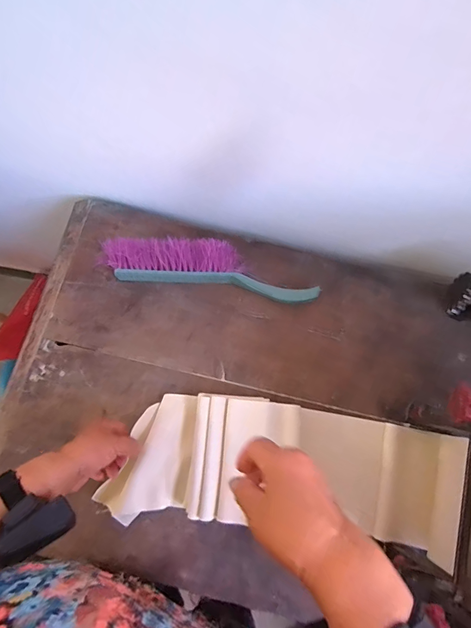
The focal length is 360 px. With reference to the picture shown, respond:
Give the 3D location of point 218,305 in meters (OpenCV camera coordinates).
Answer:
(-0.027, -0.015, 0.588)

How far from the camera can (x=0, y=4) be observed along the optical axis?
92.7 cm

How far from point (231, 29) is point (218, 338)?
36.30 inches

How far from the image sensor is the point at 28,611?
0.21 metres

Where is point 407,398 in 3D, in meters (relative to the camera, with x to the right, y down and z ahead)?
(0.276, 0.135, 0.574)

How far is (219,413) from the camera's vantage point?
514 millimetres

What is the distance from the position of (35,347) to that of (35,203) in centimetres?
105.2

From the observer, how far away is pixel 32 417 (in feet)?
1.78

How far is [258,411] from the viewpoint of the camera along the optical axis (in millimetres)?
512

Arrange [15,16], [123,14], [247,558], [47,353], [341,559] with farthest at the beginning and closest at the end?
[123,14], [15,16], [47,353], [247,558], [341,559]

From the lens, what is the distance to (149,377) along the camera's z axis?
22.25 inches

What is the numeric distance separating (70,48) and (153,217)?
970 millimetres

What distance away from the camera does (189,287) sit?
588 millimetres

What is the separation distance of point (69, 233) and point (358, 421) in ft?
1.88

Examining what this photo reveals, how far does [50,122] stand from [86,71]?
0.728 ft

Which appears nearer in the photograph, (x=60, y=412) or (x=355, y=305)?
(x=60, y=412)

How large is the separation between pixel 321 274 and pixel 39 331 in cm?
48.0

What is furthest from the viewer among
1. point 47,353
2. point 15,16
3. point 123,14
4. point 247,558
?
point 123,14

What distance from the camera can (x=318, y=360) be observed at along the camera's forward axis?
577 mm

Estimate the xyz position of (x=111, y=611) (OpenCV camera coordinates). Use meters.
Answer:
(-0.079, 0.188, 0.226)

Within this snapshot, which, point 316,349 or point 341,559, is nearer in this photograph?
point 341,559

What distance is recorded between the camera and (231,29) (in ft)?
3.24

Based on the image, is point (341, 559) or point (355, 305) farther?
point (355, 305)
